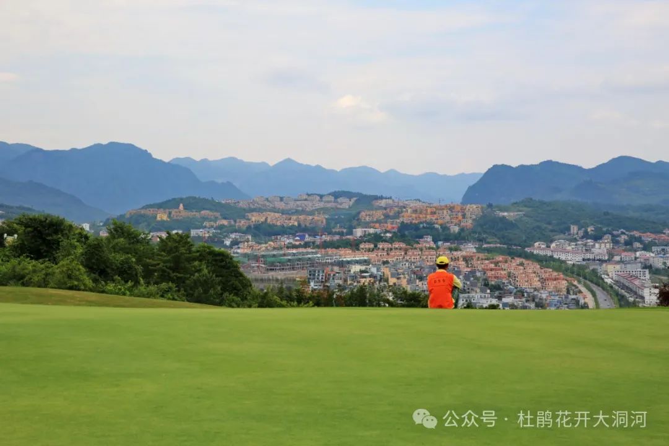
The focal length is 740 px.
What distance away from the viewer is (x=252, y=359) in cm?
690

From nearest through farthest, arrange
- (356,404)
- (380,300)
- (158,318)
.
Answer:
(356,404)
(158,318)
(380,300)

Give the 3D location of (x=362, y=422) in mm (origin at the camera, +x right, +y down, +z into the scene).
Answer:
(180, 1271, 4707)

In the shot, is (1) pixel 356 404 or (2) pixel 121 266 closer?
(1) pixel 356 404

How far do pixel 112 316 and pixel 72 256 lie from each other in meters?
22.9

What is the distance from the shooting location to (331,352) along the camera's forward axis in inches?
287

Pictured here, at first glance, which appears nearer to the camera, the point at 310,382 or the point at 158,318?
the point at 310,382

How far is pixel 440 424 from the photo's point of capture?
15.3 feet

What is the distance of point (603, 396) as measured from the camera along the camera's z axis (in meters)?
5.42

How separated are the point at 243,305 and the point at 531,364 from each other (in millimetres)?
31822

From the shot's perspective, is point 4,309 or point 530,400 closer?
point 530,400

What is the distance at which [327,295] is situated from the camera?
143ft

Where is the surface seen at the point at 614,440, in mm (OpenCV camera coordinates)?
(1654, 1284, 4359)

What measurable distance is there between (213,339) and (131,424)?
3.59 meters

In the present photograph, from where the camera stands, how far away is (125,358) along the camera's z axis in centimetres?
689

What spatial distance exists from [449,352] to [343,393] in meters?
2.12

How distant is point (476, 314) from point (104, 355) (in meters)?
5.83

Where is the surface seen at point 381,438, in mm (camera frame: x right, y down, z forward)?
(280, 1274, 4352)

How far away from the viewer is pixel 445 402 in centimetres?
518

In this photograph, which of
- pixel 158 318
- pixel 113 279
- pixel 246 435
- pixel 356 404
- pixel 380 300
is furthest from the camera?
pixel 380 300

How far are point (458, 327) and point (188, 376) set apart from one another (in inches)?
163

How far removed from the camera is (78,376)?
6090 millimetres

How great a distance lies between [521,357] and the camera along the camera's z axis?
23.3ft
